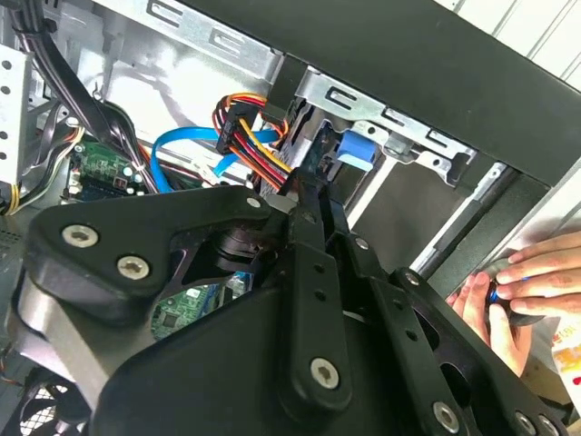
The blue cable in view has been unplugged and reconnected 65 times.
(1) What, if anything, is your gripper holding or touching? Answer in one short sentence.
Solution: My fingertips are beside the coloured wires and a blue tab, but I can't tell whether they are holding or touching anything.
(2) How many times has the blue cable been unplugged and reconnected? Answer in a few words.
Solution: 65 times
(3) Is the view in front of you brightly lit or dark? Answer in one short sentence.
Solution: The view is brightly lit.
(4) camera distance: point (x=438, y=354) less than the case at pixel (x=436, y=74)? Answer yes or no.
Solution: Yes.
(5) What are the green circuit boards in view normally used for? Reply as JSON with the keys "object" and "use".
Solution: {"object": "green circuit board", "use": "holding and connecting electronic components"}
